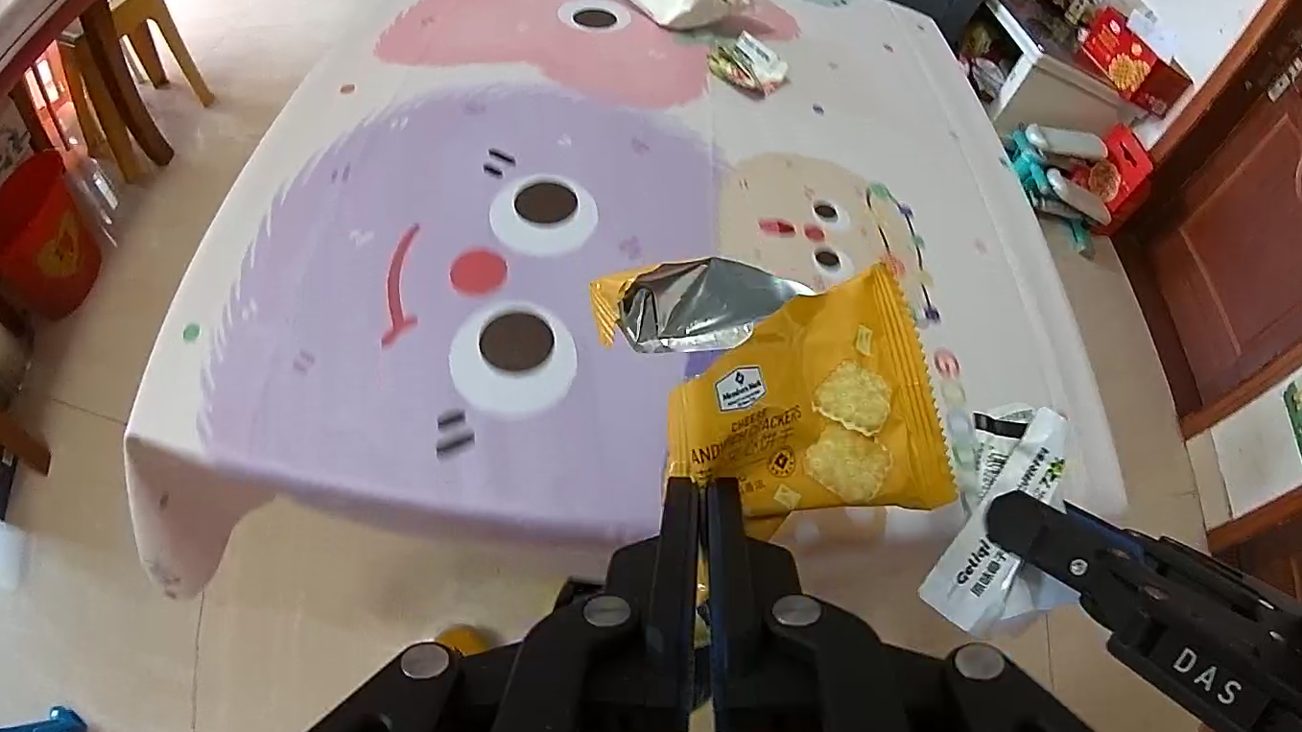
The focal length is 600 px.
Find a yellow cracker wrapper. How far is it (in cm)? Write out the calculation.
Position in the image: (818, 413)
Opposite edges: (668, 445), (928, 380)
Span in the image = sqrt((928 - 668)^2 + (445 - 380)^2) = 268 px
True span ≈ 6.5 cm
Distance from the camera = focal length * true span / span in the image = 600 * 6.5 / 268 = 14.6 cm
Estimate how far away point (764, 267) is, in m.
0.38
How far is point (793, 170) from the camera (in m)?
0.43
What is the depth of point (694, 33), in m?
0.51
